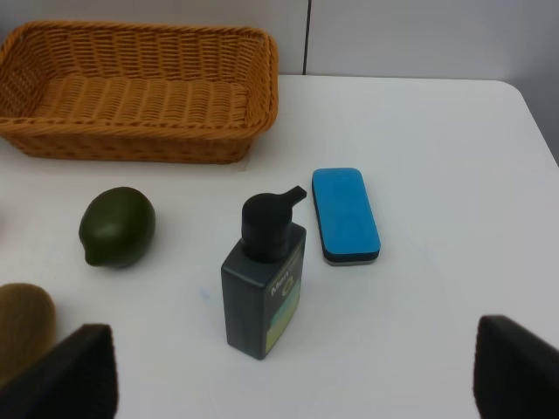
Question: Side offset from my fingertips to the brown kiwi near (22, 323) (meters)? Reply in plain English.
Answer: The lateral offset of the brown kiwi near (22, 323) from the gripper fingertips is 0.180 meters to the left.

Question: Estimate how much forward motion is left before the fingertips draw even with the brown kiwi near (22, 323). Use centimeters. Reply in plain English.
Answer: The forward distance from the fingertips along the tool axis to the brown kiwi near (22, 323) is 20.9 centimeters.

